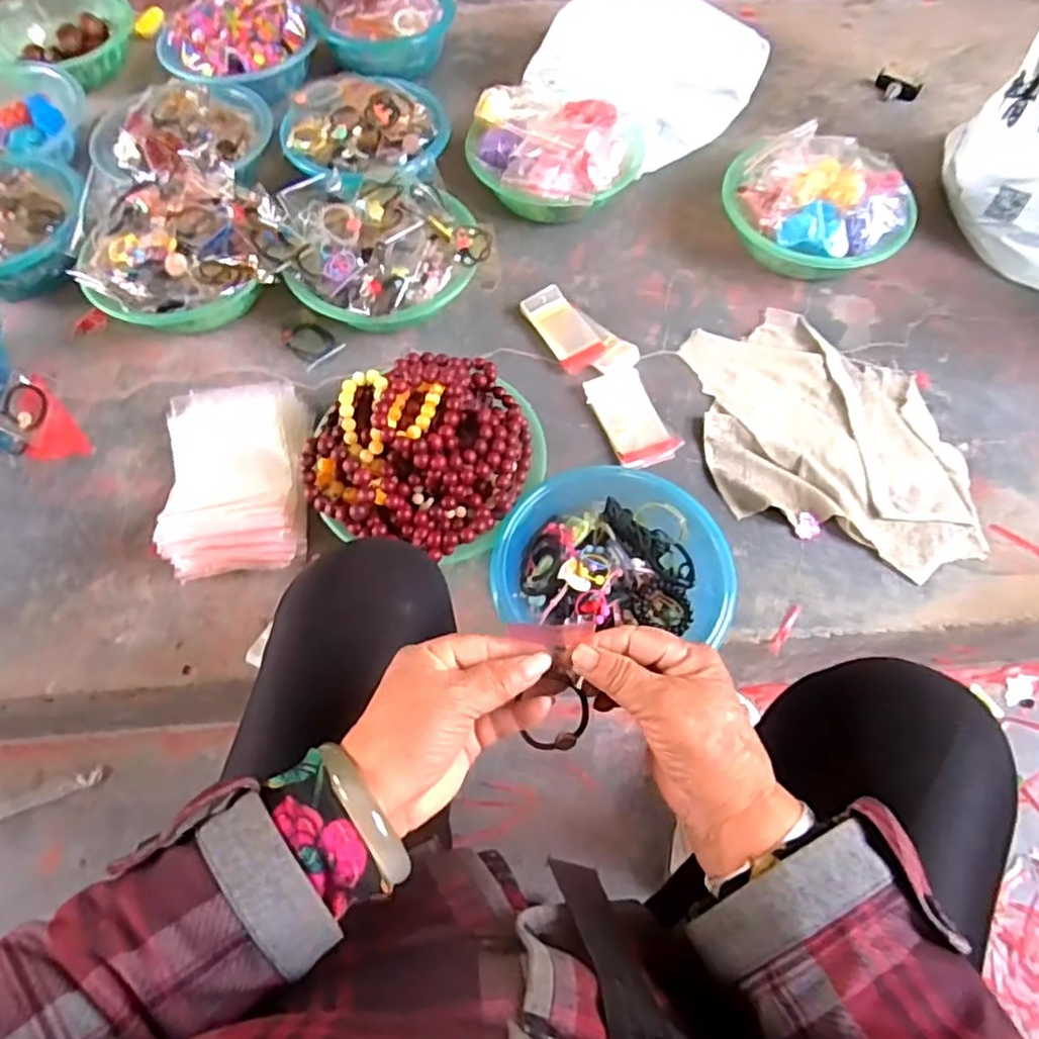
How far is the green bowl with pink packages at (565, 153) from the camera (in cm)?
92.9
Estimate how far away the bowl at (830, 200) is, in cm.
89.6
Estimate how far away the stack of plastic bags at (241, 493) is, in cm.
72.8
